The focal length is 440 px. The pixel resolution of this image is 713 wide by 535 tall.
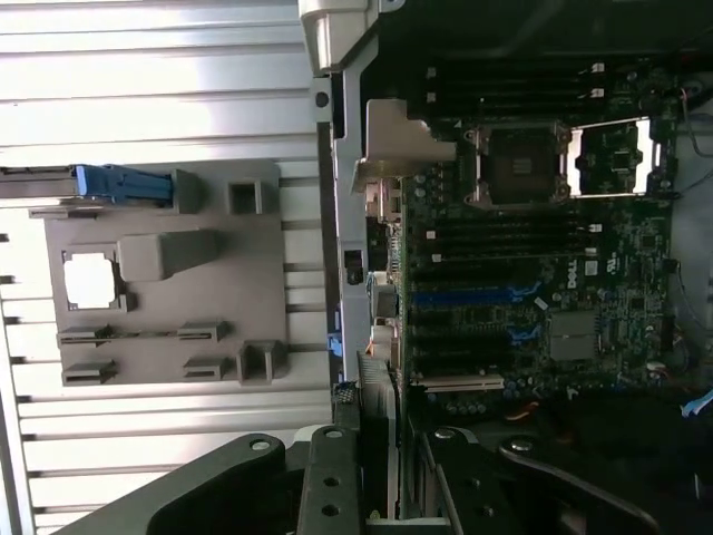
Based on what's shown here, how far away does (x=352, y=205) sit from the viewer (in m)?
0.245

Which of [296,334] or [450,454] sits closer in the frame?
[450,454]

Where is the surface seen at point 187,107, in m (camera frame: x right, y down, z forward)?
(-0.153, -0.152, 0.399)

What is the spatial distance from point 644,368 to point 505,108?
28.3 centimetres

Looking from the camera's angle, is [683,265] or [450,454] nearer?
[450,454]

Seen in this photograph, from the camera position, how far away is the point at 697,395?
0.418m

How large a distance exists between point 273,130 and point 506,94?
21.0 cm

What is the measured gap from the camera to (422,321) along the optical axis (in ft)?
1.341

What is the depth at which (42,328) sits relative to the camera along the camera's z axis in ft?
1.394

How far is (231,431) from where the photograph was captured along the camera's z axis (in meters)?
0.441

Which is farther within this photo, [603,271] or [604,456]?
[603,271]

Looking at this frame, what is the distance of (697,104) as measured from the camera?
401 mm

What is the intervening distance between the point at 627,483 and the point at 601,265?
370 mm

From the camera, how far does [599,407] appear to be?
1.282 ft

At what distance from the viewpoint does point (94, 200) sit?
269mm

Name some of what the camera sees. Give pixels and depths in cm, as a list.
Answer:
- gpu (381, 406): 13.6 cm

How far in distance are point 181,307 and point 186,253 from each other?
10.8cm

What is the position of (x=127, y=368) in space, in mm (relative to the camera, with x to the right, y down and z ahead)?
(-221, 92, 423)
